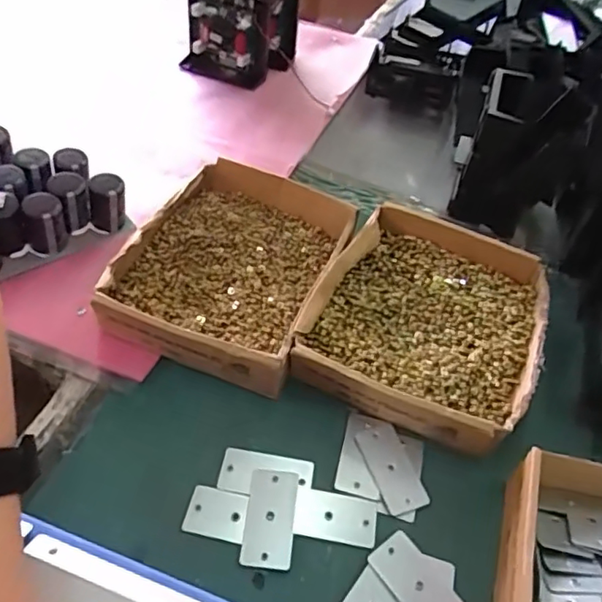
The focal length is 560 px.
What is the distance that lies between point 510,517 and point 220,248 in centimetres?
35.3

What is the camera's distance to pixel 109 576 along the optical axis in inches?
11.72

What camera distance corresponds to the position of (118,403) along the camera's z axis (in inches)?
18.05

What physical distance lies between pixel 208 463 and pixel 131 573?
0.14 meters

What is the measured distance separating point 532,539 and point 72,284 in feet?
1.54

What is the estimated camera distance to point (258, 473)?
1.413ft

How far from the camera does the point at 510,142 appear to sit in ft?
1.95

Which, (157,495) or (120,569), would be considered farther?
(157,495)

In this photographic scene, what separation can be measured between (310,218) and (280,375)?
0.708 feet

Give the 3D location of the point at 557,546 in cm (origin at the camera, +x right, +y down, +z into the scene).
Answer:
(16.9, 16.2, 37.1)

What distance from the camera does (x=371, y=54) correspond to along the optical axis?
0.92 metres

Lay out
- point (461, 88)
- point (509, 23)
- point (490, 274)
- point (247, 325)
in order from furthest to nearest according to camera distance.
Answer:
point (509, 23), point (461, 88), point (490, 274), point (247, 325)

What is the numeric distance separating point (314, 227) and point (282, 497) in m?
0.29

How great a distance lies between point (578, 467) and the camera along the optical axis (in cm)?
41.2

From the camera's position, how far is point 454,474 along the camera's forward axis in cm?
44.5

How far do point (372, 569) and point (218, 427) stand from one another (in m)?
0.16

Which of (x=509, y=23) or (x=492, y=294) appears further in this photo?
(x=509, y=23)

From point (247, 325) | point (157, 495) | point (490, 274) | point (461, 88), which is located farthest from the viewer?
point (461, 88)

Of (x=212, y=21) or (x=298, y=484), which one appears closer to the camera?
(x=298, y=484)

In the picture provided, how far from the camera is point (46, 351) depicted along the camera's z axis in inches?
18.86

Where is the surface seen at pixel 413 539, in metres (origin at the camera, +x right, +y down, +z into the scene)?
(0.081, 0.172, 0.408)

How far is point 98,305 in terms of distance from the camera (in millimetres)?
460

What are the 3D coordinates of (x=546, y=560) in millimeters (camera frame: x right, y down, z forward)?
(159, 168, 365)
